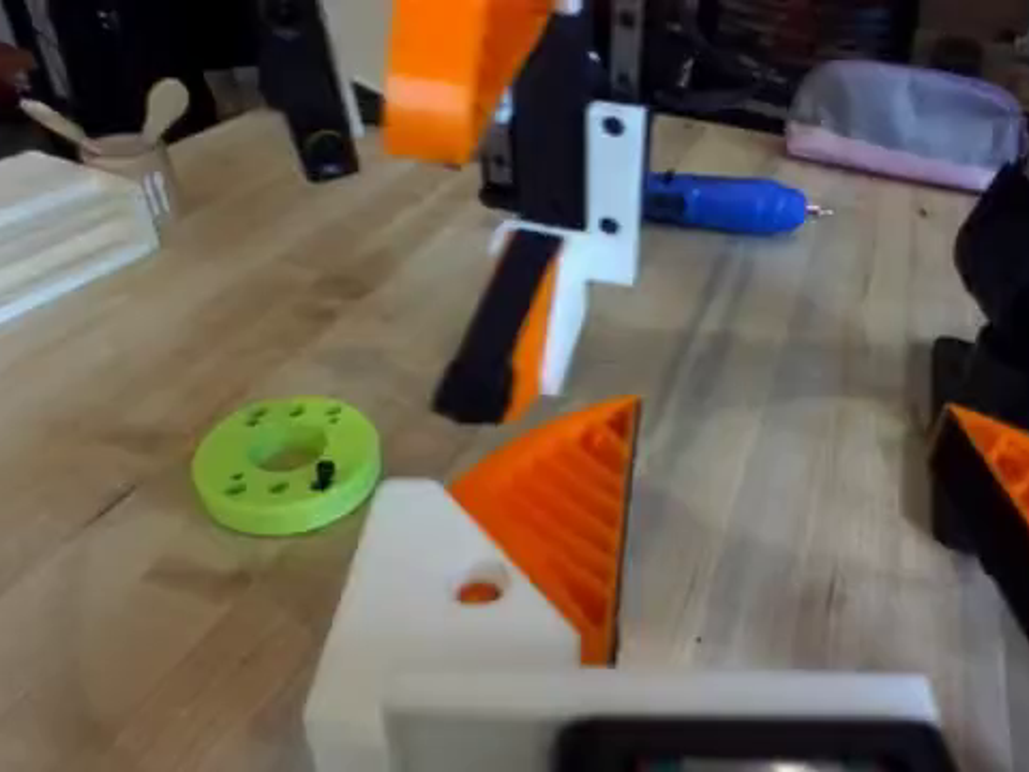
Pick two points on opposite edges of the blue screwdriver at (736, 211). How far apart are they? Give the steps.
True size ≈ 4.4 cm
Edges: (735, 233), (739, 179)
Size in the image = sqrt((739 - 735)^2 + (233 - 179)^2) = 54 px
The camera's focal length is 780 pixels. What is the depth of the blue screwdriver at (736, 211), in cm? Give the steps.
Distance = focal length * true size / size in the image = 780 * 4.4 / 54 = 63.6 cm
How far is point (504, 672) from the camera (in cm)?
9.3
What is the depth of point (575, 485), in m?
0.14
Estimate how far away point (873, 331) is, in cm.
56.2
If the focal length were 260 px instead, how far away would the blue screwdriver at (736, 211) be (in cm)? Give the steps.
Distance = focal length * true size / size in the image = 260 * 4.4 / 54 = 21.2 cm
